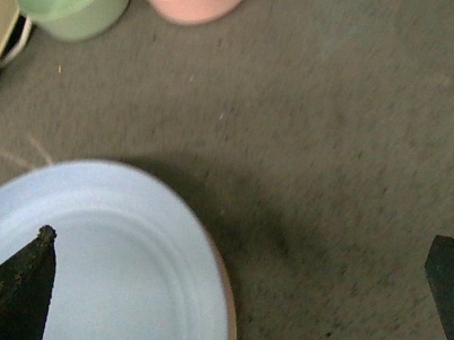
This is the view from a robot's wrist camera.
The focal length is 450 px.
Which gripper-frame move puts the fingers right at the light blue plate located at [76, 290], in cm? left: 8.9 cm, then down: 15.8 cm, then forward: 13.1 cm
